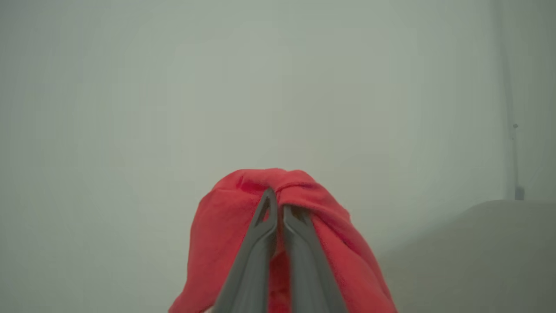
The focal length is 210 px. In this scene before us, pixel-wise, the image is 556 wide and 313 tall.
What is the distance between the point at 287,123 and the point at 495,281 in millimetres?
502

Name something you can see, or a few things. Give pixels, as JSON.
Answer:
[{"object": "red garment", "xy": [226, 235]}]

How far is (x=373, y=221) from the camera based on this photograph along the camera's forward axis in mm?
684

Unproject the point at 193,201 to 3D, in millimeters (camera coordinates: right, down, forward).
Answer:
(-187, 102, 484)

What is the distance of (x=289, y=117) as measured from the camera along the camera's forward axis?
55.9cm

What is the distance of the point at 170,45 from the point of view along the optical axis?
17.26 inches

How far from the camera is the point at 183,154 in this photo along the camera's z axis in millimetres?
470

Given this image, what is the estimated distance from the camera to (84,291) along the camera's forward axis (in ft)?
1.356

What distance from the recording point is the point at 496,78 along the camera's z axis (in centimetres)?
89.8

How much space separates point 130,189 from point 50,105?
207 millimetres

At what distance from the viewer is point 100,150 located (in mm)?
412

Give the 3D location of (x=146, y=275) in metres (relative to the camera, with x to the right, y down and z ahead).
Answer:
(-0.282, 0.260, 0.457)

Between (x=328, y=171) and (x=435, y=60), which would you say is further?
(x=435, y=60)

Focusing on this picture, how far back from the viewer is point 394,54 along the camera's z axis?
67.6cm

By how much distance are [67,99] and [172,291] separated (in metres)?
0.451

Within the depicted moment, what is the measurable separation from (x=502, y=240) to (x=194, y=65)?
0.750 m

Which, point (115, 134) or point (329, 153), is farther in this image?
point (329, 153)

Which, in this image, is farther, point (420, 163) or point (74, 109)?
point (420, 163)
